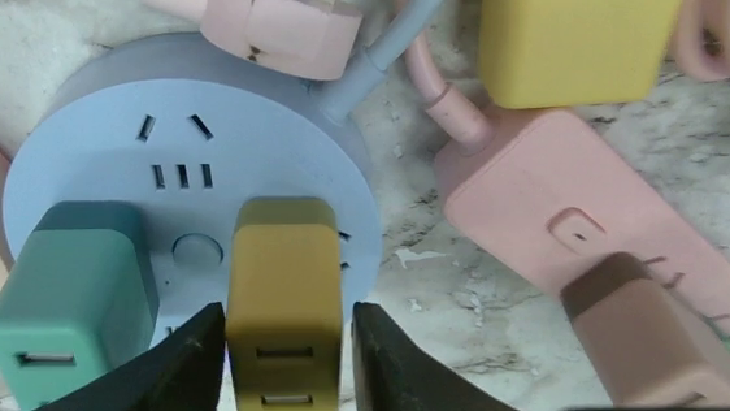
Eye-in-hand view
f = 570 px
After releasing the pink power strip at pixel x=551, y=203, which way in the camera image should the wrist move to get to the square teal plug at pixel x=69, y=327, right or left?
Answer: left
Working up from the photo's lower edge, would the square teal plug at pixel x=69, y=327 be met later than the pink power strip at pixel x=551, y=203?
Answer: no
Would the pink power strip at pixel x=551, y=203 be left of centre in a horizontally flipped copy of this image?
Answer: yes
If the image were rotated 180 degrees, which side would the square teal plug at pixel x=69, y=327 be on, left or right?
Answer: right
